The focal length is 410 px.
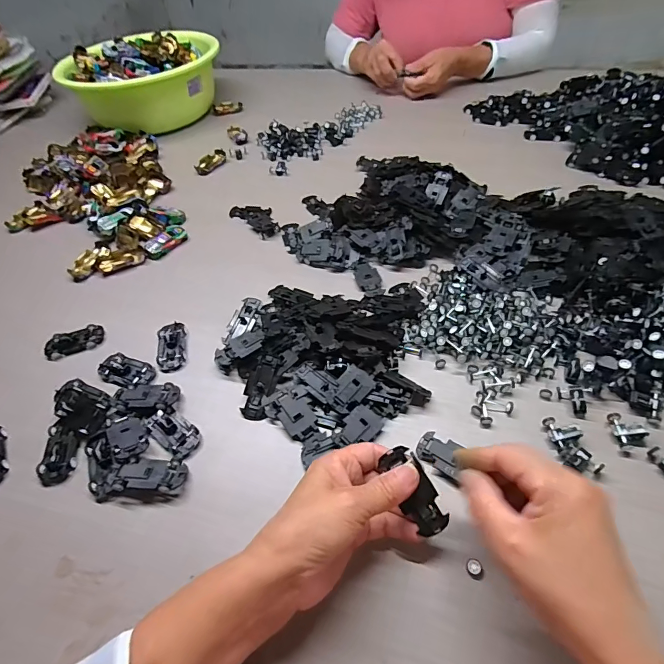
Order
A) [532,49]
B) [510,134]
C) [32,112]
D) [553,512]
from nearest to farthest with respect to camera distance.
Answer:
[553,512], [510,134], [532,49], [32,112]

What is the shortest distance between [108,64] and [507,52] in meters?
0.797

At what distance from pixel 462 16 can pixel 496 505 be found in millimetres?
1061

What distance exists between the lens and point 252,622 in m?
0.251

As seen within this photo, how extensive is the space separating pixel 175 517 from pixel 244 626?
130mm

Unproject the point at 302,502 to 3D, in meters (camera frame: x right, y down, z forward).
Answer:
(-0.020, 0.115, 0.279)

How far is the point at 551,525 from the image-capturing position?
8.88 inches

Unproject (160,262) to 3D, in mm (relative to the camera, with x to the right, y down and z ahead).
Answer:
(-244, -99, 587)

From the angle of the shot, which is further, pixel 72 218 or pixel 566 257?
pixel 72 218

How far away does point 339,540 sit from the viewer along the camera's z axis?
0.263 metres

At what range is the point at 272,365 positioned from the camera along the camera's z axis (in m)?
0.420

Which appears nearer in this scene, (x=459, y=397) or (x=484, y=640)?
(x=484, y=640)

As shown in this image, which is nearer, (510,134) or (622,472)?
(622,472)

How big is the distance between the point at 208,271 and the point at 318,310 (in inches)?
8.59

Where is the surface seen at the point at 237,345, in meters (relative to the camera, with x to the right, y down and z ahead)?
(-0.102, 0.014, 0.444)

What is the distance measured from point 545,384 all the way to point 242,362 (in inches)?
12.02

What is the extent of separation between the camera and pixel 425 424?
384mm

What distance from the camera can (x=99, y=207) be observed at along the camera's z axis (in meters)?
0.645

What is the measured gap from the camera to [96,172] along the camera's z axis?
2.263ft

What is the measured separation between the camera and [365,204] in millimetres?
576

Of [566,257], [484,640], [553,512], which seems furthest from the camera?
[566,257]

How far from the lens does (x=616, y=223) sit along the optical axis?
50.3 cm

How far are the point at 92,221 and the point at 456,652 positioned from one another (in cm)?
67.4
